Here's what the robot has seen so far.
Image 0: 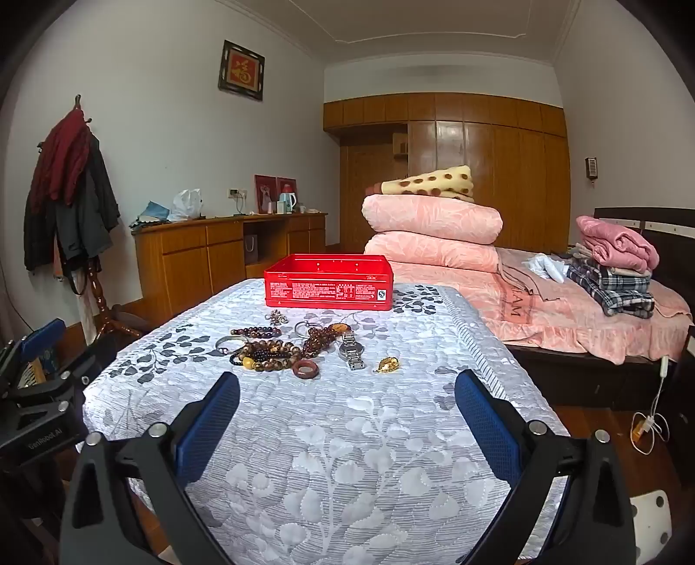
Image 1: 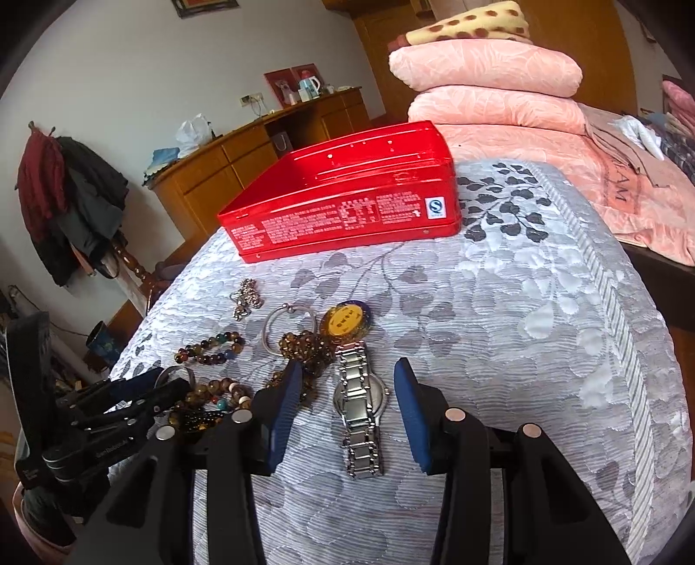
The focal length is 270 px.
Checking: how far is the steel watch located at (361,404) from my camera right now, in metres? 0.14 m.
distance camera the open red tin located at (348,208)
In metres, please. 0.23 m.
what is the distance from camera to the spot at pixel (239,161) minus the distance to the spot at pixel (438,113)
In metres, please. 0.78 m.
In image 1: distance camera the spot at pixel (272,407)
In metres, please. 0.08 m.
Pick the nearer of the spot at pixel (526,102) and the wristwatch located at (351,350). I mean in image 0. The wristwatch located at (351,350).
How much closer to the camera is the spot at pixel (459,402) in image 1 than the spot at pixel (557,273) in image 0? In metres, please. 0.82 m.
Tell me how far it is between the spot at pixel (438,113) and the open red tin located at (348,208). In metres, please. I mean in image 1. 0.78 m.
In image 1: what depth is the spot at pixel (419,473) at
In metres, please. 0.11 m.
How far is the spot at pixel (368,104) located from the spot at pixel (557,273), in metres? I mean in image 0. 3.69 m.
